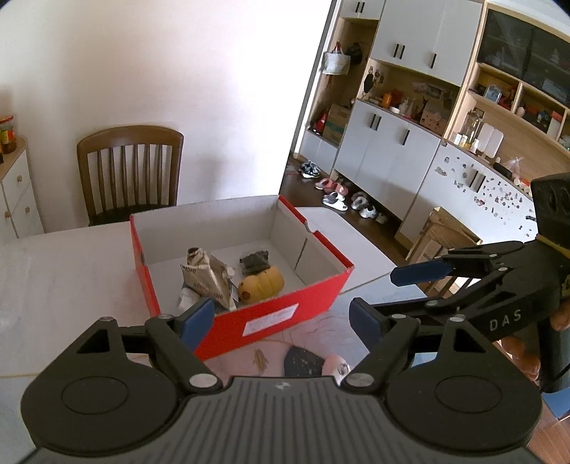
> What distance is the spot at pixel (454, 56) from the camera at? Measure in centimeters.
Approximately 138.6 cm
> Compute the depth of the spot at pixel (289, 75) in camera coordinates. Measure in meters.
Approximately 1.101 m
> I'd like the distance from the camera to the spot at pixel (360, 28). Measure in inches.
Approximately 89.2 in
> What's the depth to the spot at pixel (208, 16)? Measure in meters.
Approximately 0.744 m
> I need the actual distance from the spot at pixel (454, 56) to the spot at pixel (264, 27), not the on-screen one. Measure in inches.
Approximately 62.4 in
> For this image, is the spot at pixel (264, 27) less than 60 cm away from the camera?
No
